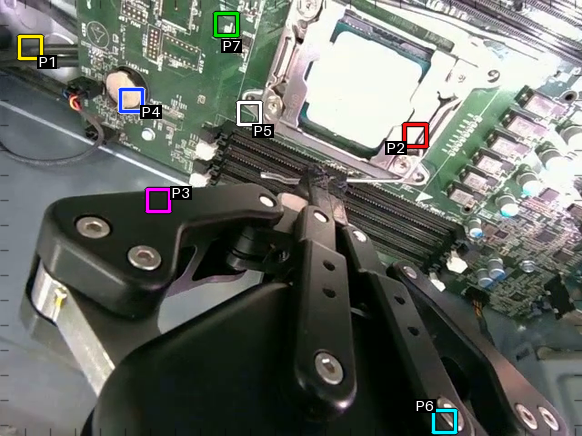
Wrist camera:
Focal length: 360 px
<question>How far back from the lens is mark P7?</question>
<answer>16.3 cm or so.</answer>
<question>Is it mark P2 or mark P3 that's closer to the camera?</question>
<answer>Mark P3 is nearer.</answer>
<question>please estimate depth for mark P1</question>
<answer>The camera is 20.2 cm from mark P1.</answer>
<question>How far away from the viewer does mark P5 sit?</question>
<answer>The camera is 18.7 cm from mark P5.</answer>
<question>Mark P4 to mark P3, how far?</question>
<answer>I'd say 13.0 cm.</answer>
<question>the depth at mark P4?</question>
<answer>About 19.2 cm.</answer>
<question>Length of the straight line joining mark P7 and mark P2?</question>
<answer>Somewhere around 10.0 cm.</answer>
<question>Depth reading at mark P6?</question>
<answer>Maybe 6.2 cm.</answer>
